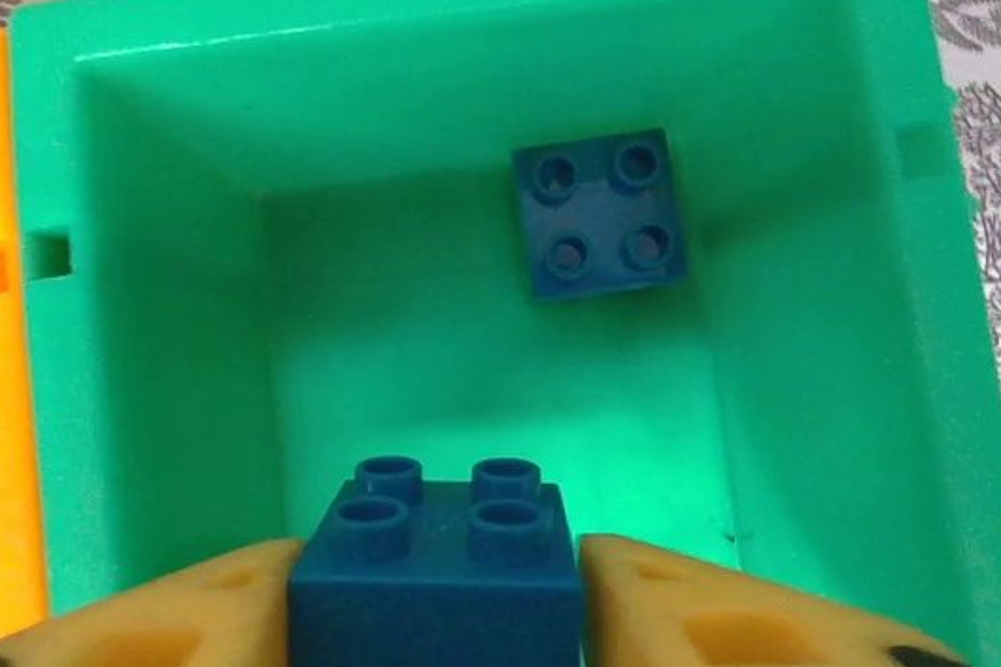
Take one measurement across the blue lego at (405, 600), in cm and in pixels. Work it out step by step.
True span ≈ 3.0 cm
Edge pixels: (289, 600), (582, 600)
Span in the image = 582 − 289 = 293 px
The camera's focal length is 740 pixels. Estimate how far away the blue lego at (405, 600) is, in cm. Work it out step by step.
Distance = focal length × true span / span in the image = 740 × 3.0 / 293 = 7.6 cm
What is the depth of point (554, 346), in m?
0.165
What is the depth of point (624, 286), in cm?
14.6
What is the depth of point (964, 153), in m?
0.166
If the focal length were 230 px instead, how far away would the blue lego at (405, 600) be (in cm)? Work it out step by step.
Distance = focal length × true span / span in the image = 230 × 3.0 / 293 = 2.4 cm
